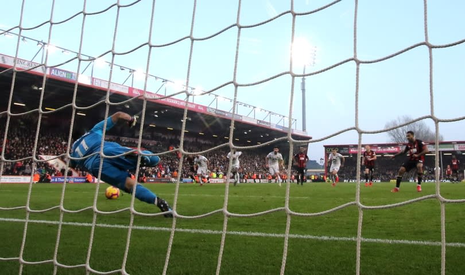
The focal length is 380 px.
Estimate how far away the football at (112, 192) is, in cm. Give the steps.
Edge pixels: (104, 192), (120, 192)
Actual span ~ 31.0 cm
Span in the image = 120 - 104 = 16 px
Distance from the camera = focal length * actual span / span in the image = 380 * 31.0 / 16 = 736.2 cm
